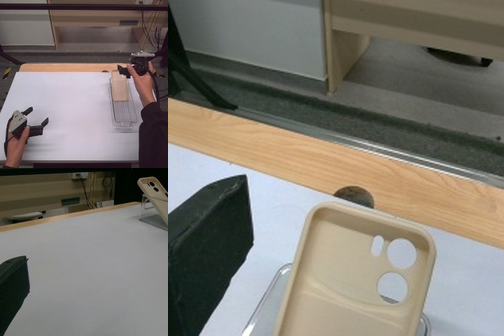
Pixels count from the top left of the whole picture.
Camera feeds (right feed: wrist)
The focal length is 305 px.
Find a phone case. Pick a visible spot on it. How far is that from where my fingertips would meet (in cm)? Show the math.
Where the fingertips would meet: pixel (384, 185), depth ≈ 11.2 cm
Phone case: pixel (354, 280), depth ≈ 18.7 cm
Forward = object depth - fingertip depth = 18.7 - 11.2 = 7.5 cm
Right of the fingertips ≈ -1.2 cm
Down from the fingertips ≈ 6.3 cm
Total distance = sqrt(forward^2 + right^2 + down^2) = sqrt(7.5^2 + (-1.2)^2 + 6.3^2) = 9.9 cm
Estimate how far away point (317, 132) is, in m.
1.380
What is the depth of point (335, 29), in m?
1.342
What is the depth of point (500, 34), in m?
1.107
